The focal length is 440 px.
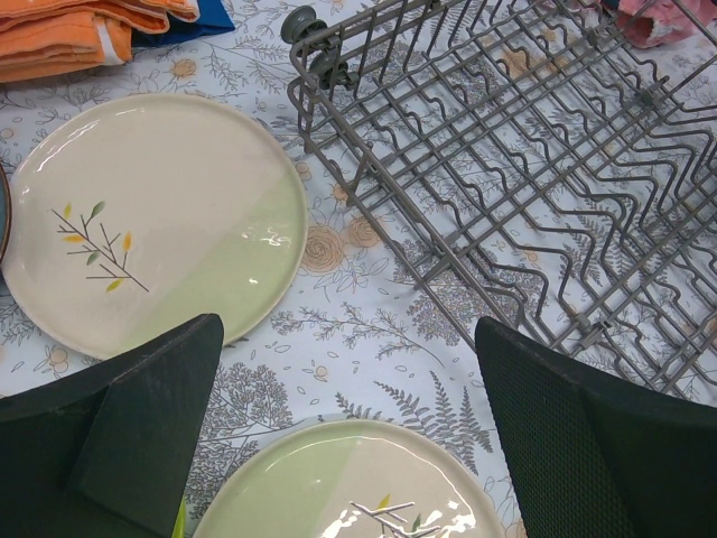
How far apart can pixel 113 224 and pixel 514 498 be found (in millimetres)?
345

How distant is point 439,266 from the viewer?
334mm

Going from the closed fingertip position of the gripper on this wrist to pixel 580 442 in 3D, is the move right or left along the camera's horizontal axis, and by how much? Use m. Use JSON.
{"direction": "right", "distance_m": 0.044}

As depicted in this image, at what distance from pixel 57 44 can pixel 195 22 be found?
0.115m

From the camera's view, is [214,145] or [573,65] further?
[573,65]

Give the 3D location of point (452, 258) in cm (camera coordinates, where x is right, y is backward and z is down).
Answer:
(7.2, -30.8, -1.0)

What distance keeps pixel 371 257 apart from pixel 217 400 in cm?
15.3

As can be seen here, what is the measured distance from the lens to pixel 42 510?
0.067 m

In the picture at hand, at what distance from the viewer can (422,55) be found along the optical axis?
414mm

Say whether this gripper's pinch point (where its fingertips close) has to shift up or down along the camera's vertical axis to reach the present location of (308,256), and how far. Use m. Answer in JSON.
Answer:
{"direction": "up", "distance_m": 0.031}

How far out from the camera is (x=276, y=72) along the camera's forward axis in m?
0.384

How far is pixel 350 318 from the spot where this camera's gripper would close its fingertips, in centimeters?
17.9

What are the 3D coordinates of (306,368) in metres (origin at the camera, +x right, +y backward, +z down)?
(-0.031, -0.311, 0.067)

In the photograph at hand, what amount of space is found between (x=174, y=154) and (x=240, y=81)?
9.2 cm

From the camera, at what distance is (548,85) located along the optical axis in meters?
0.431

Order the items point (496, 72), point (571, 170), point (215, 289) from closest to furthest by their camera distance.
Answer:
point (215, 289) < point (571, 170) < point (496, 72)

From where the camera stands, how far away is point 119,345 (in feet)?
0.944

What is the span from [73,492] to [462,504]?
27.9 centimetres

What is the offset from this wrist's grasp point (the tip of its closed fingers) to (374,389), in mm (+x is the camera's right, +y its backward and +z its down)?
(19, -165, 65)

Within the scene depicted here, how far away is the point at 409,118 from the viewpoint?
391 millimetres

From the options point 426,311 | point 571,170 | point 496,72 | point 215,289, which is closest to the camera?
point 215,289

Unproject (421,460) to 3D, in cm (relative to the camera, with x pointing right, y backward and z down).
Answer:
(4.9, -29.8, 12.7)

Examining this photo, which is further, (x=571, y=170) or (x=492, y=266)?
(x=571, y=170)

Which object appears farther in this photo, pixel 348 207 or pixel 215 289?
pixel 348 207

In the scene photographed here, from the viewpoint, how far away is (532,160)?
39.9 centimetres

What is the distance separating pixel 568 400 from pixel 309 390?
0.240 meters

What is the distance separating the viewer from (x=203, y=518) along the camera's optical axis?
0.861 ft
